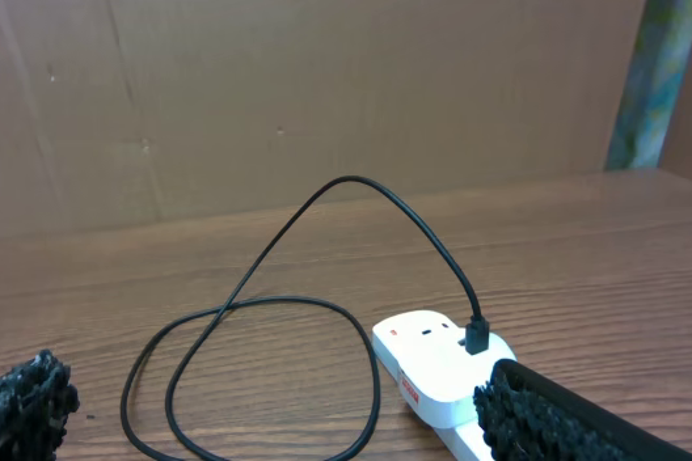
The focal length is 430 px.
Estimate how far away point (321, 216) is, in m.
0.60
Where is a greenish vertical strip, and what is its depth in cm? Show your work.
Location: (655, 88)
Opposite edges: (630, 71), (679, 85)
Size in pixels = sqrt((679 - 630)^2 + (85 - 71)^2) = 51 px
Actual size ≈ 6.9 cm
Depth = focal length * actual size / size in pixels = 430 * 6.9 / 51 = 58.2 cm
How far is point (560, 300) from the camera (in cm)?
38.3
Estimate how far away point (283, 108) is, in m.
0.59
